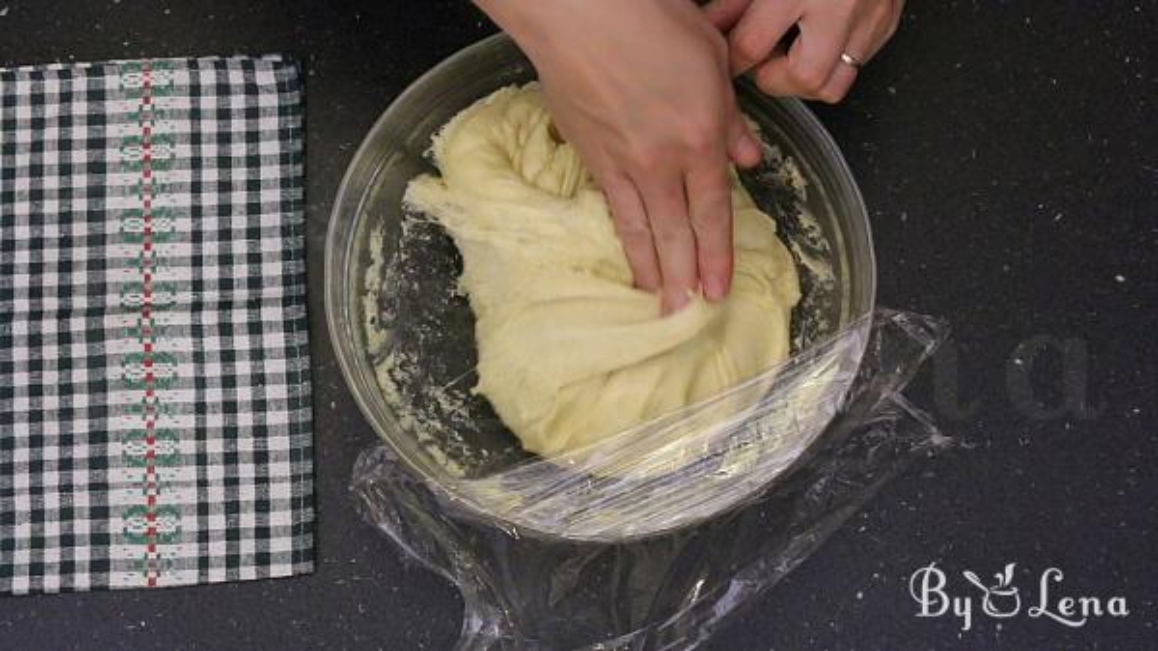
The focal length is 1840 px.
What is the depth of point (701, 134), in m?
0.857
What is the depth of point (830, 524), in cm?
98.8
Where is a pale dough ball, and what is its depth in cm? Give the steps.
Location: (583, 288)
Edge pixels: (437, 161), (715, 393)
Span in the image = √((715 - 437)² + (393 - 161)²) = 362 px
Actual span ≈ 18.5 cm
Distance = focal length · actual span / span in the image = 1840 · 18.5 / 362 = 94.0 cm
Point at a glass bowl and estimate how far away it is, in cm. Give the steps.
Location: (441, 340)
Edge pixels: (329, 317), (865, 317)
Span in the image = 865 - 329 = 536 px
Actual span ≈ 29.0 cm
Distance = focal length · actual span / span in the image = 1840 · 29.0 / 536 = 99.6 cm
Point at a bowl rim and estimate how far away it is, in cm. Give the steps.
Location: (346, 255)
Edge pixels: (327, 302), (871, 236)
Span in the image = √((871 - 327)² + (302 - 236)²) = 548 px
Actual span ≈ 28.9 cm
Distance = focal length · actual span / span in the image = 1840 · 28.9 / 548 = 97.0 cm
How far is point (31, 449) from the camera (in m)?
0.998
